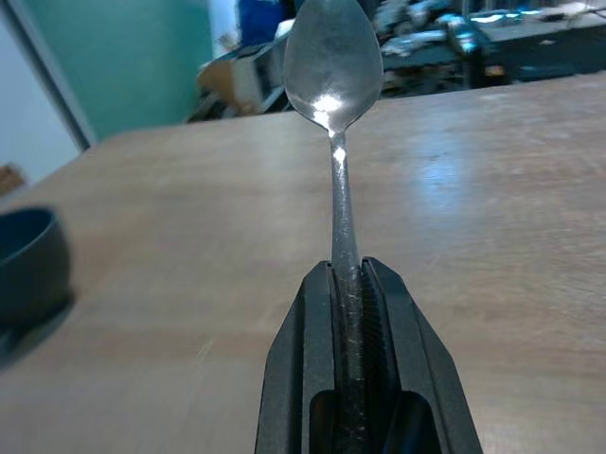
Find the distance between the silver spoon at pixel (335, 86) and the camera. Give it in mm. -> The silver spoon at pixel (335, 86) appears at a camera distance of 143 millimeters.
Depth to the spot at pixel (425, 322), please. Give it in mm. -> The camera is separated from the spot at pixel (425, 322) by 77 millimeters.
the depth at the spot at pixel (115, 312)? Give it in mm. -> The depth of the spot at pixel (115, 312) is 235 millimeters.
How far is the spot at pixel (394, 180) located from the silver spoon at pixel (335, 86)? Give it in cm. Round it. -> Between the spot at pixel (394, 180) and the silver spoon at pixel (335, 86), the distance is 16 centimeters.
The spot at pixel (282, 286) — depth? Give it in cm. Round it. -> From where the picture was taken, the spot at pixel (282, 286) is about 22 centimeters away.
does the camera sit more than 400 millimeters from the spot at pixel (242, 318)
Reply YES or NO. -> NO
